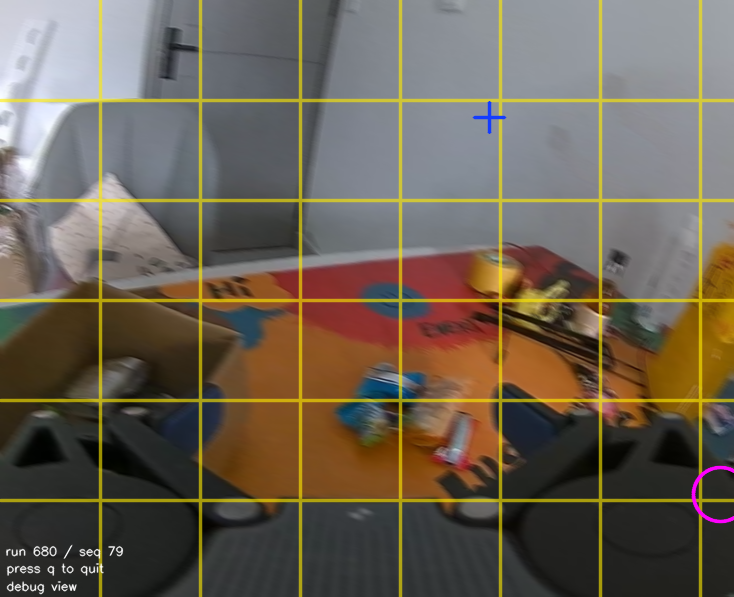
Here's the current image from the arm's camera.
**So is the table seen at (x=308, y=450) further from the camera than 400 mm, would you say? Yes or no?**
no

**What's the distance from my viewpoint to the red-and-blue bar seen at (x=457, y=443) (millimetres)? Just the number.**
346

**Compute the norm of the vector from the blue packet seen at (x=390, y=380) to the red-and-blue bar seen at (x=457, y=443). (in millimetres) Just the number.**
87

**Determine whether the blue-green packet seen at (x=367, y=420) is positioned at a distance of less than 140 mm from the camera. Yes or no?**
no

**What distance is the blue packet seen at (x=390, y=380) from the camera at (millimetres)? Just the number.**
389

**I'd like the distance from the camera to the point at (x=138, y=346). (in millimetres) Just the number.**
303

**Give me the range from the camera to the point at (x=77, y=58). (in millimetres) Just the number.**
1189

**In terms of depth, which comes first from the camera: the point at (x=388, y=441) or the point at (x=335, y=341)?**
point at (x=388, y=441)

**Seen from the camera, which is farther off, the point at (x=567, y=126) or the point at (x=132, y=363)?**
point at (x=567, y=126)

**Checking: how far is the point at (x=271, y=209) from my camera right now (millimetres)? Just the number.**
2128

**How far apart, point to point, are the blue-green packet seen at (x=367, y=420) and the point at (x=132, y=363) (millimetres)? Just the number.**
201

